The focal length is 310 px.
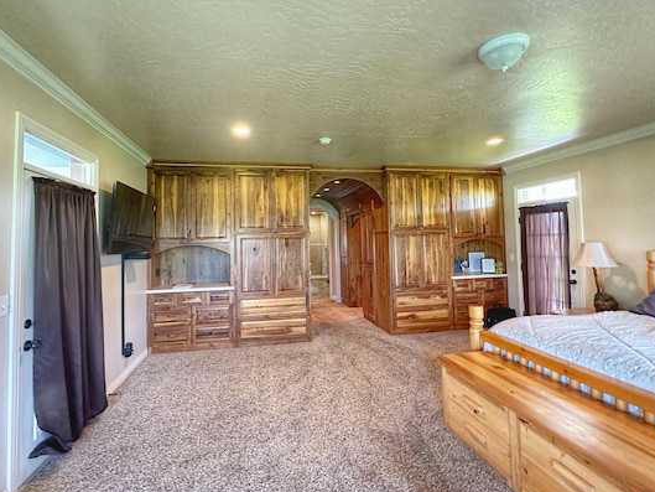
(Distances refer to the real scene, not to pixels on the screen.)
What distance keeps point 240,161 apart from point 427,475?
388 cm

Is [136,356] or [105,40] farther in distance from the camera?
[136,356]

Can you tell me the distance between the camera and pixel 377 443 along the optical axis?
2319 mm

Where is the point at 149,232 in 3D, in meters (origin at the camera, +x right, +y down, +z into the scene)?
(-2.04, -0.17, 3.45)

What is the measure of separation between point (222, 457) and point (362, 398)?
1.30 meters

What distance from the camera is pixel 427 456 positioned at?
2.19 metres

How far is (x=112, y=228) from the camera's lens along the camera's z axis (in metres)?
2.73

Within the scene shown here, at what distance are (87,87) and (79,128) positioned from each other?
46 cm

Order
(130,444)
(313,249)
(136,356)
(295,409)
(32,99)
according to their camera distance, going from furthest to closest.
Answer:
(313,249) → (136,356) → (295,409) → (130,444) → (32,99)

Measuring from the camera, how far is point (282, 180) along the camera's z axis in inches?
178

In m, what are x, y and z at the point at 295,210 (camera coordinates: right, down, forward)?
(-0.49, -0.55, 4.57)

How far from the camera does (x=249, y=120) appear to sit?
9.19ft

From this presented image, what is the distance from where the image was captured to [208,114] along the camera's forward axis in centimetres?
262

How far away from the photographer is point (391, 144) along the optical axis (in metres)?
3.74

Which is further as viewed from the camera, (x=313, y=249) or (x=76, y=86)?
(x=313, y=249)

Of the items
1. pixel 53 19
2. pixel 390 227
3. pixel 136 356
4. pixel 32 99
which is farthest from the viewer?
pixel 390 227

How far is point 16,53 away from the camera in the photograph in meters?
1.59

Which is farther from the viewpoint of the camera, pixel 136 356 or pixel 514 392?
pixel 136 356

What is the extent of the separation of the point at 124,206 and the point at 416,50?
2.78m

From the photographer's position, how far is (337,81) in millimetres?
2122

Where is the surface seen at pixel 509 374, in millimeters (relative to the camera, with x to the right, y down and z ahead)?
(1209, 851, 2251)

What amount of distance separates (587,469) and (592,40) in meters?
2.18

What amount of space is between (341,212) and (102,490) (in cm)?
627
